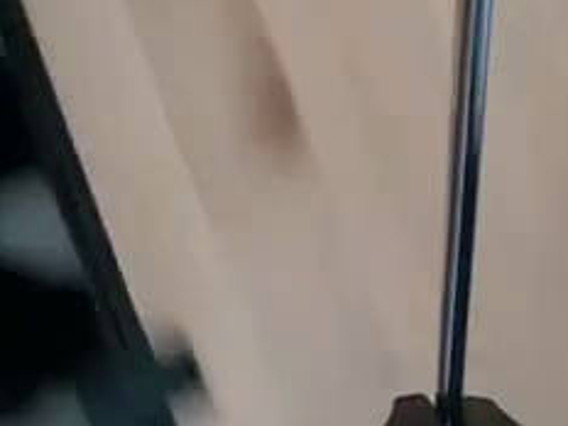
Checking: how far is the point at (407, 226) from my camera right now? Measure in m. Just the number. 0.217
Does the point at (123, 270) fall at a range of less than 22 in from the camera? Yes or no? yes
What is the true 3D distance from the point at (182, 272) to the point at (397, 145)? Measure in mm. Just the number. 89
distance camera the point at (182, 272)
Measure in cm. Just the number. 26.6
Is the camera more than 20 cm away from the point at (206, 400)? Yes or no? yes
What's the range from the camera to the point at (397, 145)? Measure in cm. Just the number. 21.8
